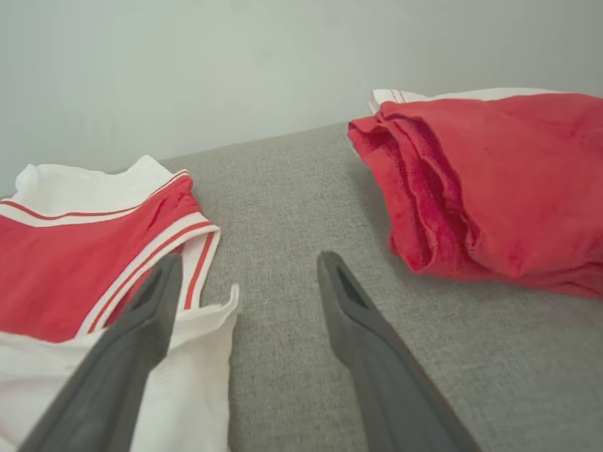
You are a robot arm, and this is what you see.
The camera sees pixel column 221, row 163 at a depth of 31.5 cm.
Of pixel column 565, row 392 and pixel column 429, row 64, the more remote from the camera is pixel column 429, row 64.
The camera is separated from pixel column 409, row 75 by 50.5 cm.
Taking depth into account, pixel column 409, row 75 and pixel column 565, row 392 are 46.5 cm apart.
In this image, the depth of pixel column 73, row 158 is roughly 47.8 cm.
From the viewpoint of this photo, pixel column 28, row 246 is 20.6 cm away.
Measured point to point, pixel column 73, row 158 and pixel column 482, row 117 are 51.3 cm apart.
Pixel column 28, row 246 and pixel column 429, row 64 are 51.4 cm apart.
